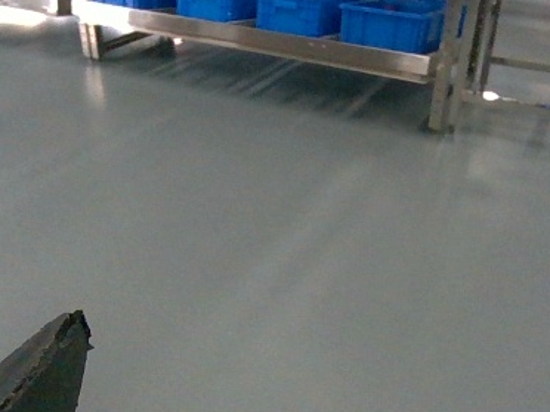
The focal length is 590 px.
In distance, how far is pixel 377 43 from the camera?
2330 mm

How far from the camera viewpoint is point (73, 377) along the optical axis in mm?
94

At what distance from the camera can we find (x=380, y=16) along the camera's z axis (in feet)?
7.484

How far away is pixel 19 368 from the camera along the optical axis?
0.271 ft

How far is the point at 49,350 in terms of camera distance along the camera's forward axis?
0.086m

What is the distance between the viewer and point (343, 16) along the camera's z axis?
7.747 ft

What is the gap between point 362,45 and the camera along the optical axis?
2366mm

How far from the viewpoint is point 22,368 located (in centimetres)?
8.2

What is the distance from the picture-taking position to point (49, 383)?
3.30 inches
